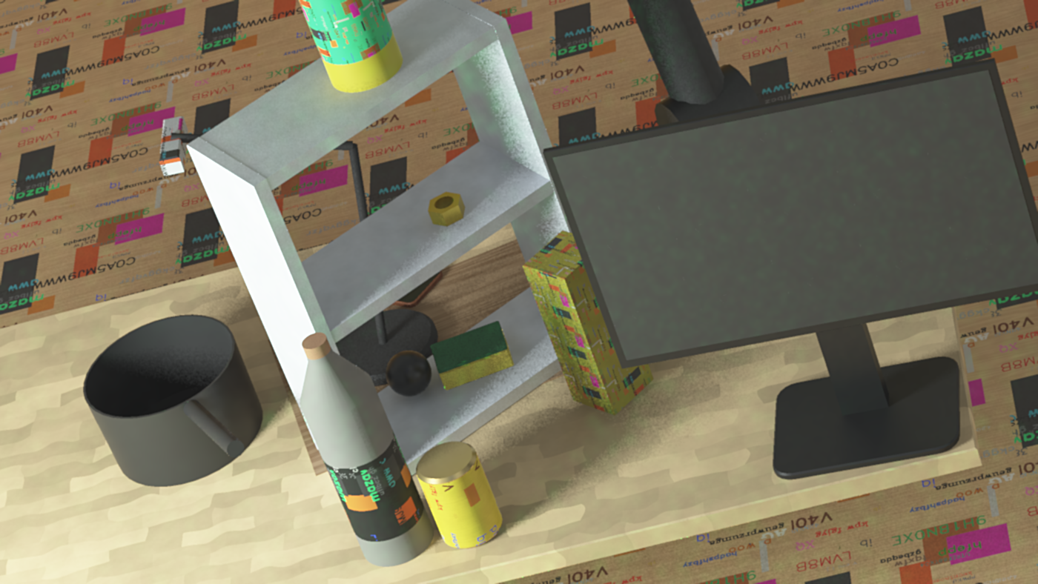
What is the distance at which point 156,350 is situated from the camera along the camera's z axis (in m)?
5.04

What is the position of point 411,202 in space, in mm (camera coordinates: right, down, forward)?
(-131, -108, 4816)

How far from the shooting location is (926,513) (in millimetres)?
5430

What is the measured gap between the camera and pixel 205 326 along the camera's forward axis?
197.11 inches

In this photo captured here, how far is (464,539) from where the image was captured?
4.64 metres

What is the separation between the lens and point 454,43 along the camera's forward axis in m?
4.63

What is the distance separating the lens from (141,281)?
6475mm

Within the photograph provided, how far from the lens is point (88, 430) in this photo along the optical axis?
5.08 metres

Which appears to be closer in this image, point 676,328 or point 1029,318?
point 676,328

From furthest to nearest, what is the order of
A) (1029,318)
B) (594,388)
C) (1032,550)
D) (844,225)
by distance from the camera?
(1029,318) → (1032,550) → (594,388) → (844,225)

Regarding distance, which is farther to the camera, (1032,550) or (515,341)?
(1032,550)

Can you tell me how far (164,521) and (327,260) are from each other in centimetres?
39.4

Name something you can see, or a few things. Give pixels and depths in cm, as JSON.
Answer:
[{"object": "pot", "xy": [173, 400], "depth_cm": 506.9}, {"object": "ball", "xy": [408, 373], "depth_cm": 485.7}]

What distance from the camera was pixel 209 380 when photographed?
5069mm

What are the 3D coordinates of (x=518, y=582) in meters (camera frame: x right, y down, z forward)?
(-0.001, 0.407, 5.577)

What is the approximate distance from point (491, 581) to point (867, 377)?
1.632 ft

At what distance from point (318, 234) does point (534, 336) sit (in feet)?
5.10
